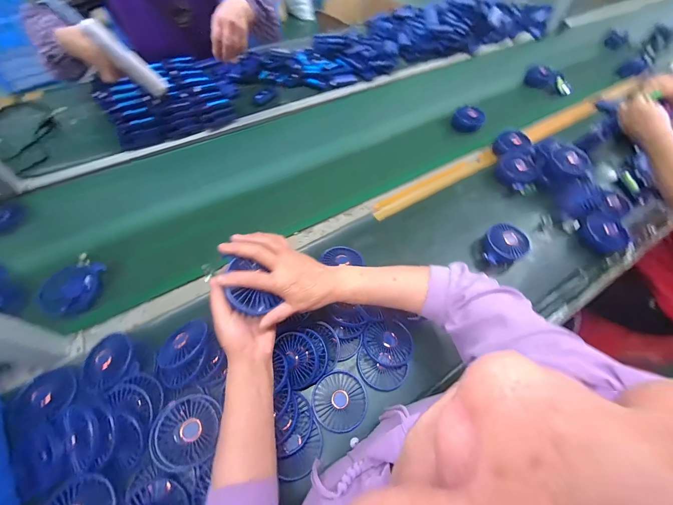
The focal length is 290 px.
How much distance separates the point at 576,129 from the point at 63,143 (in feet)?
4.45

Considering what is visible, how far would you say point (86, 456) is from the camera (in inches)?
14.93

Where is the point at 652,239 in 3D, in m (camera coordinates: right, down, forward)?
(0.777, -0.031, 0.704)

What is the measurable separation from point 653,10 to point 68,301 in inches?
85.53

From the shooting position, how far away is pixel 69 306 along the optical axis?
0.50 meters

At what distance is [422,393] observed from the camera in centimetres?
49.6

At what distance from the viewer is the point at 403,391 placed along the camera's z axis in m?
0.49

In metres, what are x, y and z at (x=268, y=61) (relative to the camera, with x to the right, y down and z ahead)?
(-0.228, -0.636, 0.952)

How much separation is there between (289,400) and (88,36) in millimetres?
847

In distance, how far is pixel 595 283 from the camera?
1.995ft

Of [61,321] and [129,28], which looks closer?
[61,321]

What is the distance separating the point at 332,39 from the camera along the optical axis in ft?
3.16

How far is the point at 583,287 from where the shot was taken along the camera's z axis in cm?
60.6

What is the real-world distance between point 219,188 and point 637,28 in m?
1.79

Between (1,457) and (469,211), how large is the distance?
0.92 m

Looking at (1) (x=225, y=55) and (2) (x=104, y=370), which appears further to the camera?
(1) (x=225, y=55)

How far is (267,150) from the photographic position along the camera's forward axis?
719mm

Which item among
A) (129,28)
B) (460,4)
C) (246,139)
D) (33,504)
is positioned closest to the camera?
(33,504)

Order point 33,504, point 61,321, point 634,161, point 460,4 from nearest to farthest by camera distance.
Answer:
point 33,504 → point 61,321 → point 634,161 → point 460,4

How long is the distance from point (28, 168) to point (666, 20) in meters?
2.29

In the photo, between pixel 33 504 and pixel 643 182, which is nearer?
pixel 33 504

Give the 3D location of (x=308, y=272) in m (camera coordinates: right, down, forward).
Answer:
(-0.039, 0.029, 0.406)

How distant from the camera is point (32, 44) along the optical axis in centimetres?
65.8
